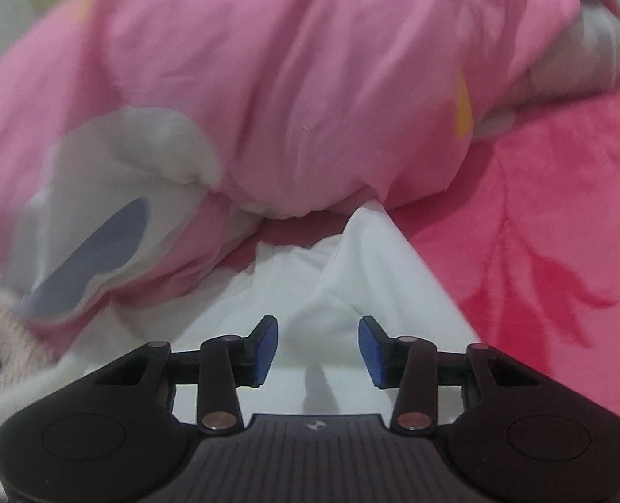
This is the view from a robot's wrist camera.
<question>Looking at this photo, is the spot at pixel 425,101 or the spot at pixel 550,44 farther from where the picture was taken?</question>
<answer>the spot at pixel 550,44</answer>
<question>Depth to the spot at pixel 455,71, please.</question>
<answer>6.4 inches</answer>
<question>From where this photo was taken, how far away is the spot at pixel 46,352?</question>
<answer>10.6 inches</answer>
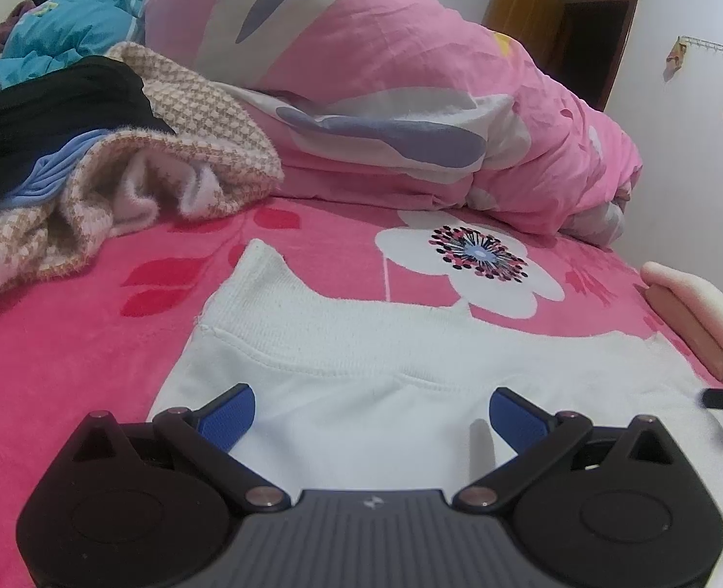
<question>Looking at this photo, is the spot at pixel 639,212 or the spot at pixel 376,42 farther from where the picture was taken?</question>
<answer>the spot at pixel 639,212</answer>
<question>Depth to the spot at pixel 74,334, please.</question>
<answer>5.6 inches</answer>
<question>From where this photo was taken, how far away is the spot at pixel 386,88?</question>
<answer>13.2 inches</answer>
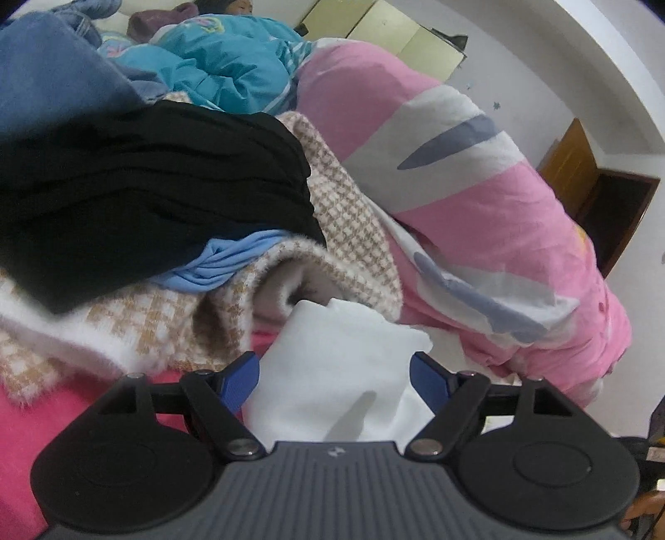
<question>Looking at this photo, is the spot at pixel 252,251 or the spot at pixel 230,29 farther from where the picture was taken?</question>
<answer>the spot at pixel 230,29</answer>
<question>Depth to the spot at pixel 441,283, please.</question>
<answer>13.7 inches</answer>
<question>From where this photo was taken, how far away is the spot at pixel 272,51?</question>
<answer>20.3 inches</answer>
